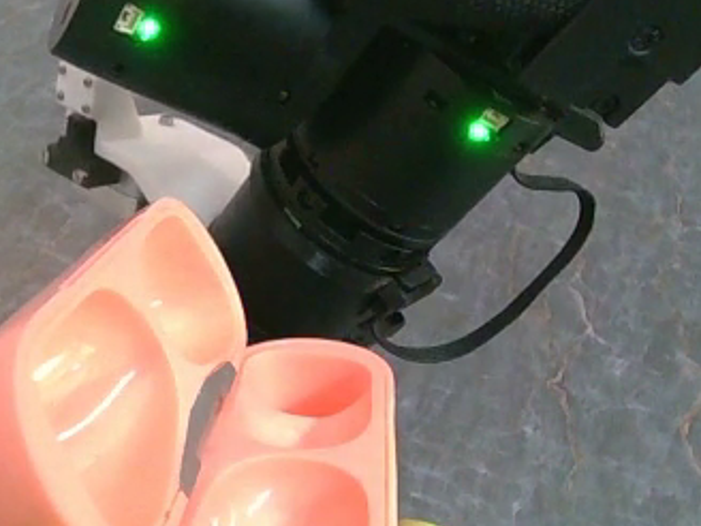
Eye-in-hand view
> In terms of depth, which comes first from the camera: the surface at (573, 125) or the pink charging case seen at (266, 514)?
The pink charging case seen at (266, 514)
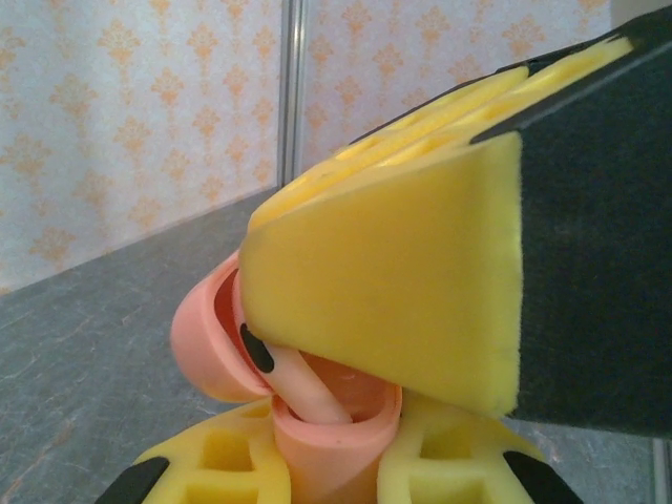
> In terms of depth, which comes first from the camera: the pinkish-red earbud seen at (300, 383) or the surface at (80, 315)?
The pinkish-red earbud seen at (300, 383)
